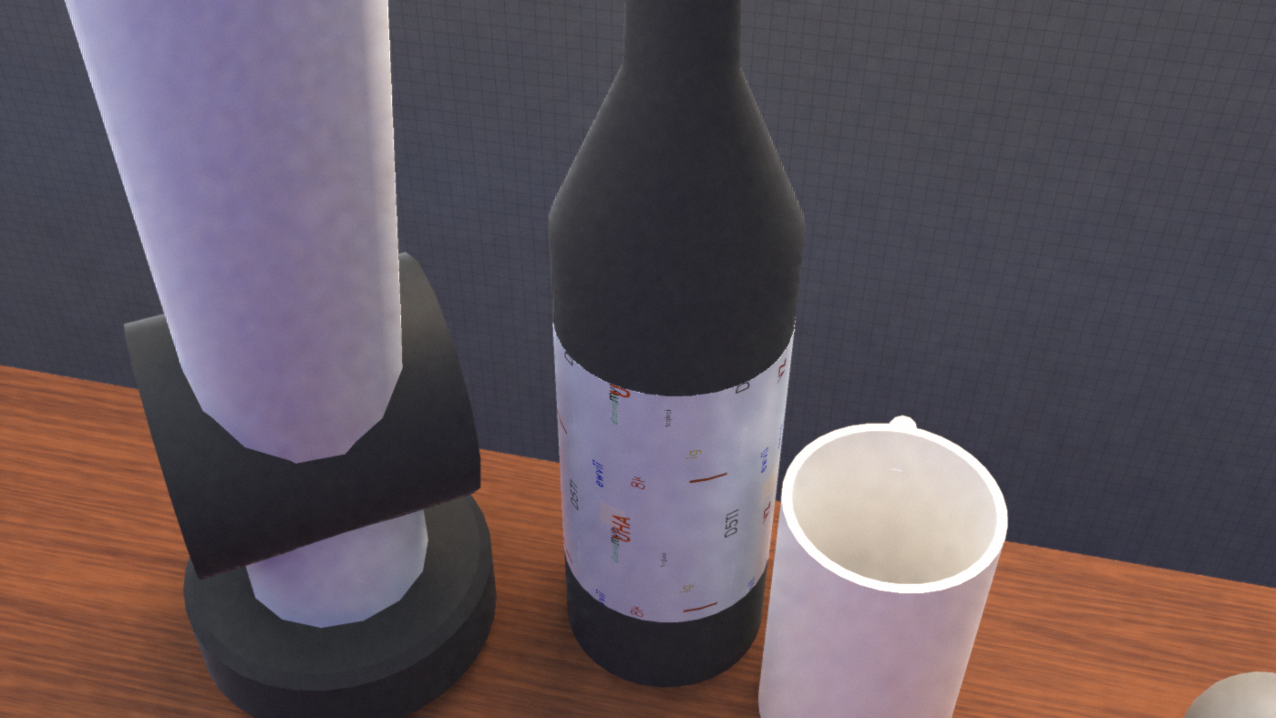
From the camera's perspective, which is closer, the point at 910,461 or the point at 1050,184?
the point at 910,461

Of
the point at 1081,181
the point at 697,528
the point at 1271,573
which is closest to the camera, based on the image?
the point at 697,528

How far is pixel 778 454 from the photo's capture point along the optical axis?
44.7cm

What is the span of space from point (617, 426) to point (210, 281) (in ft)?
0.440

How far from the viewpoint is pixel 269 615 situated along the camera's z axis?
474 mm

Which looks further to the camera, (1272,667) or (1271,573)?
(1271,573)

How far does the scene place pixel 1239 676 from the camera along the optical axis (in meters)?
0.445

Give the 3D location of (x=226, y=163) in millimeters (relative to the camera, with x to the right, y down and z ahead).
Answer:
(-87, -41, 283)

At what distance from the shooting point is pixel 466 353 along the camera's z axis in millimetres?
860

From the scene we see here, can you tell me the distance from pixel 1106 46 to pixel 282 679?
0.458m

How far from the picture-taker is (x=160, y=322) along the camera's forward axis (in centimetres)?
41.9

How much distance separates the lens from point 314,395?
14.72 inches

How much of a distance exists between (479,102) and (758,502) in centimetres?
36.2

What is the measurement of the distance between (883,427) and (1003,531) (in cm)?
5.3

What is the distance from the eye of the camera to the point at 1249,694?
0.431m

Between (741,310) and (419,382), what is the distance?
0.349 ft

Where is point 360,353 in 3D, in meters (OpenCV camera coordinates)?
(-0.077, -0.001, 0.371)

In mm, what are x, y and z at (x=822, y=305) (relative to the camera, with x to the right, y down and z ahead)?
(106, -31, 767)

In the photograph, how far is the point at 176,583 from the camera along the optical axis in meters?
0.528

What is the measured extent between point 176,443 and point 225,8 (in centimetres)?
18.1

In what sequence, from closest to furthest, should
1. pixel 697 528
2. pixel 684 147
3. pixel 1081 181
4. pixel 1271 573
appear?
pixel 684 147 < pixel 697 528 < pixel 1081 181 < pixel 1271 573

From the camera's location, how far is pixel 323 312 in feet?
1.118

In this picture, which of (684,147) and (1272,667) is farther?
(1272,667)
